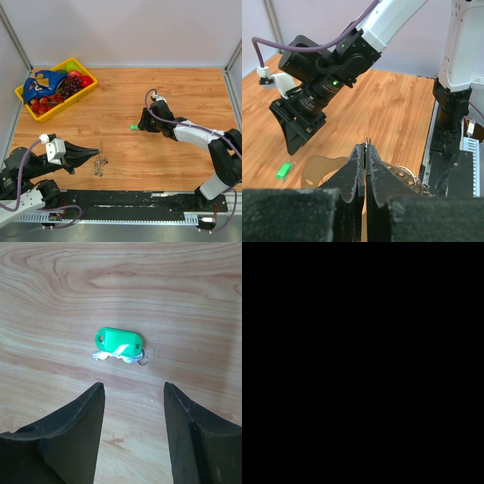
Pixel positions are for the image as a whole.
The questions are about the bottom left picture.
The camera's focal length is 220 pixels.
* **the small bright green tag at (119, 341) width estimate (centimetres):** 2.1
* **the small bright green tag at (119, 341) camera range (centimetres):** 19.2
